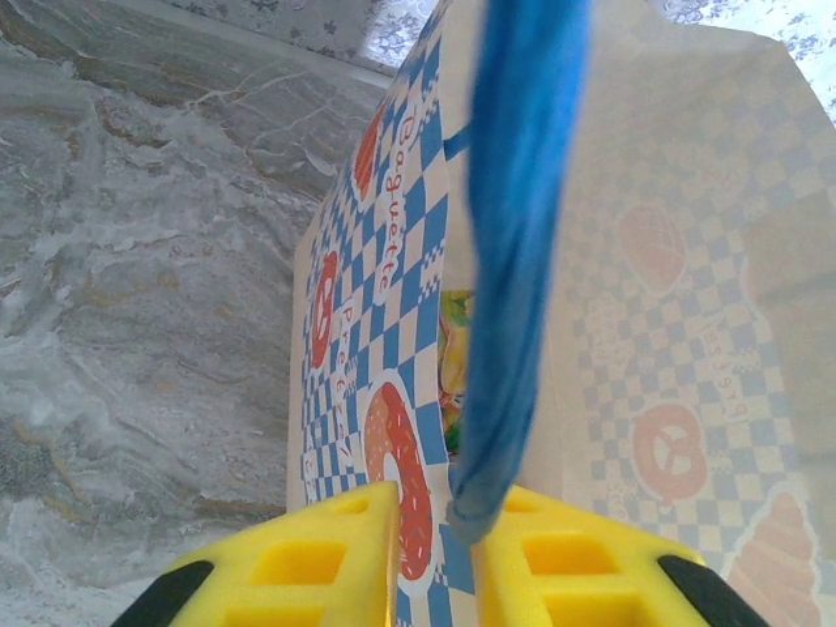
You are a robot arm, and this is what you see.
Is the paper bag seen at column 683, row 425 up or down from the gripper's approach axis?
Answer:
It's down in the gripper's frame.
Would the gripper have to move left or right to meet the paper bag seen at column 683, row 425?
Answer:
I'd say right.
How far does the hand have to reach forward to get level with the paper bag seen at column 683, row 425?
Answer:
Around 158 millimetres to go.
